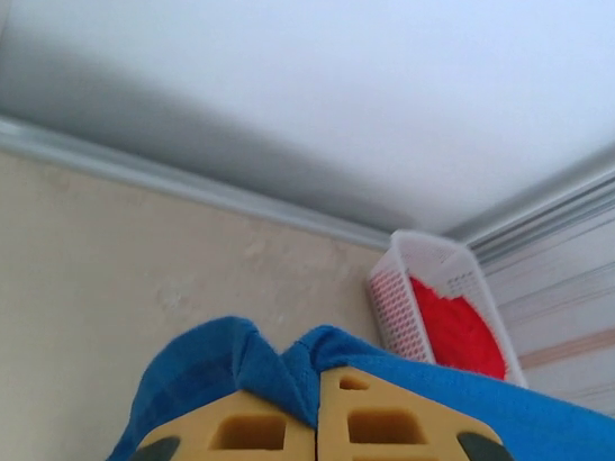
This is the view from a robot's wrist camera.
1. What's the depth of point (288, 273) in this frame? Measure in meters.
0.655 meters
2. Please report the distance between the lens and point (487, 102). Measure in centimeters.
66.6 centimeters
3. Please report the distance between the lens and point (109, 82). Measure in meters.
0.534 meters
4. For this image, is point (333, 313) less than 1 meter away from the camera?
Yes
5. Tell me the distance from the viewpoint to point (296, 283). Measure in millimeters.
656 millimeters
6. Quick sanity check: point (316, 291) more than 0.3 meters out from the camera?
Yes
